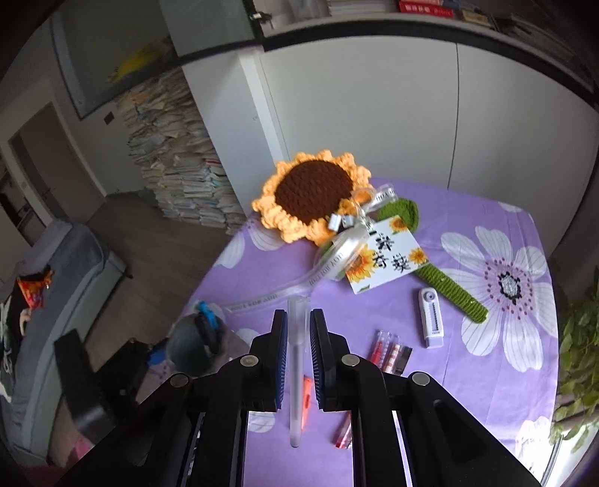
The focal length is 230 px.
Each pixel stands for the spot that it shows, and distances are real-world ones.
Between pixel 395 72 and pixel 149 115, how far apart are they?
3.542ft

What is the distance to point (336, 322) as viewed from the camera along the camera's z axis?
273 millimetres

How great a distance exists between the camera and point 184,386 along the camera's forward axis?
61mm

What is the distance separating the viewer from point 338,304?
288 mm

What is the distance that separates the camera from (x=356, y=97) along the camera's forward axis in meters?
0.478

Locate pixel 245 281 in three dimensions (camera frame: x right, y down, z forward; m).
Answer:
(-0.079, 0.038, 0.346)

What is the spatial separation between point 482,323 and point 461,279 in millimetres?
73

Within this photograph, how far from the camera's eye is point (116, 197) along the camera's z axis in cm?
240.6

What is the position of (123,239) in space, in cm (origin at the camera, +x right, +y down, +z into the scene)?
(-151.4, -14.8, 158.4)

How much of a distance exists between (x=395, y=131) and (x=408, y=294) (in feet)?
1.524

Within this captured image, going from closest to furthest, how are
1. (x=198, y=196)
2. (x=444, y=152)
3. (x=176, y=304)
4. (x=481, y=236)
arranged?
(x=481, y=236) < (x=444, y=152) < (x=176, y=304) < (x=198, y=196)

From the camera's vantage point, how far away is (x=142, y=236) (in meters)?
1.511

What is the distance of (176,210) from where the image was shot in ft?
4.584

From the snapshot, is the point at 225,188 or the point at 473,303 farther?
the point at 225,188

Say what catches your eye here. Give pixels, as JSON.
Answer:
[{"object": "clear white pen", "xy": [296, 360]}]

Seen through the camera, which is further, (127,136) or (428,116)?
(127,136)

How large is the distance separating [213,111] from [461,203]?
2.382ft

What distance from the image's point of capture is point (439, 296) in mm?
258
